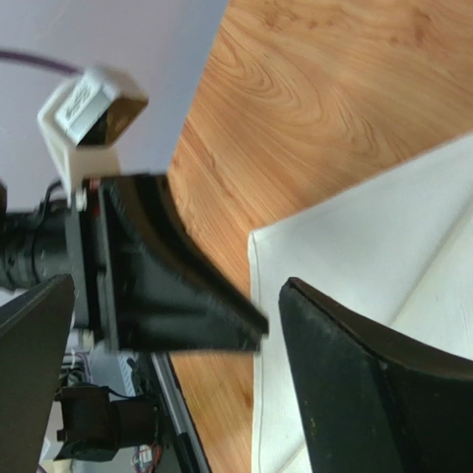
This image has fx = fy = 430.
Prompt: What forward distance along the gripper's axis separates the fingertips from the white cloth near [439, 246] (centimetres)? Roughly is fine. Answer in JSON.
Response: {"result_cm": 8}

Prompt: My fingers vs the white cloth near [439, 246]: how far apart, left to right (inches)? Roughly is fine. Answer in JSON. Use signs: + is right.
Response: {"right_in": 7}

